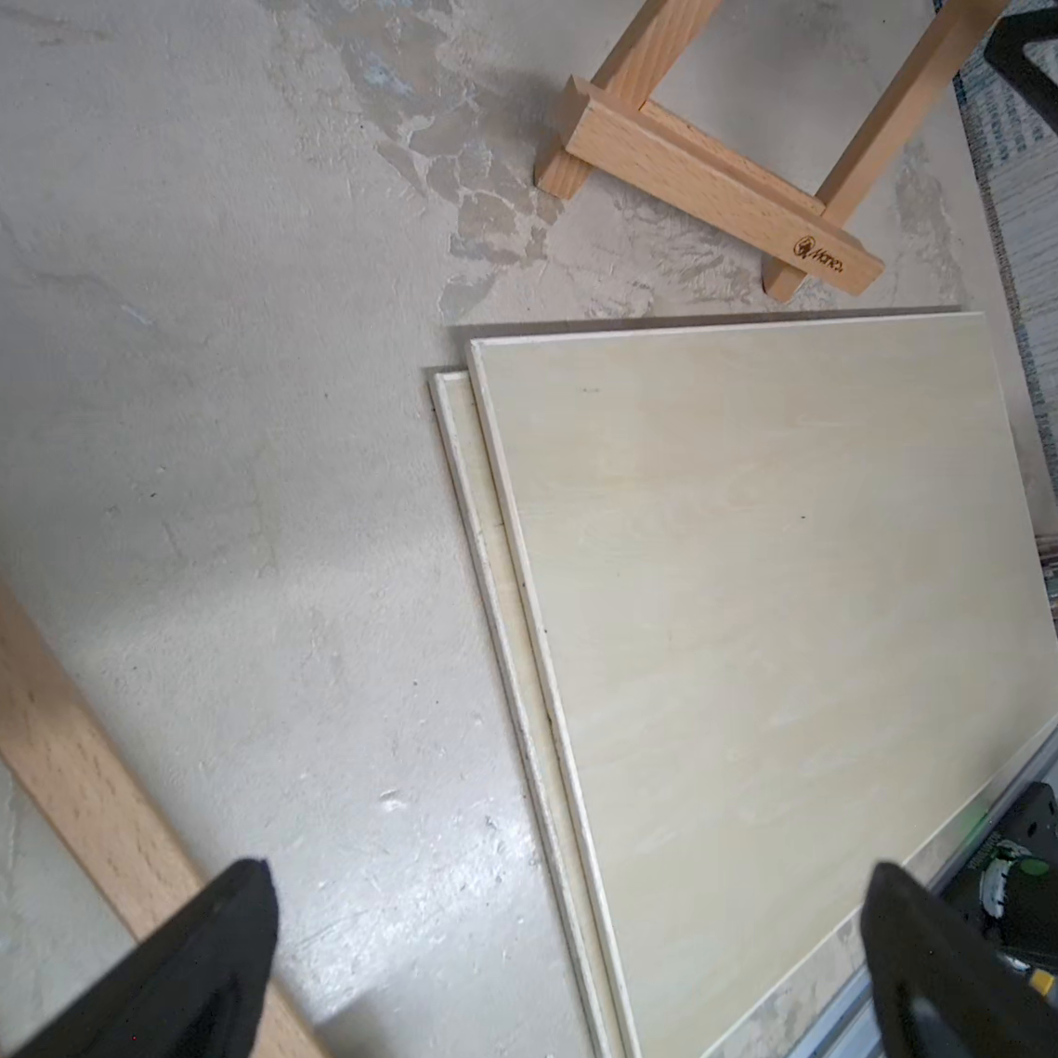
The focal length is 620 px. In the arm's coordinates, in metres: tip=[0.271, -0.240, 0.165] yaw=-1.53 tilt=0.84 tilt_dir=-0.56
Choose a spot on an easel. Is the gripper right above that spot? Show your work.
Easel: at (626, 137)
Where the gripper would land: (353, 771)
Error right in the image ≈ 0.084 m
Error up in the image ≈ 0.237 m
Image right, in the arm's axes = (cos(yaw), sin(yaw)) = (cos(-1.53), sin(-1.53)) = (0.041, -0.999)
Image up, in the arm's axes = (-sin(yaw), cos(yaw)) = (0.999, 0.041)
Move = error right × image right + error up × image up = 0.084 × (0.041, -0.999) + 0.237 × (0.999, 0.041) = (0.240, -0.074) m
Goal = tip + move = (0.271, -0.240) + (0.240, -0.074) = (0.511, -0.314) m
Length of the move = √(0.240² + (-0.074)²) = 0.251 m
Lined up (within 0.02 m)? 0.251 ≥ 0.02, so no
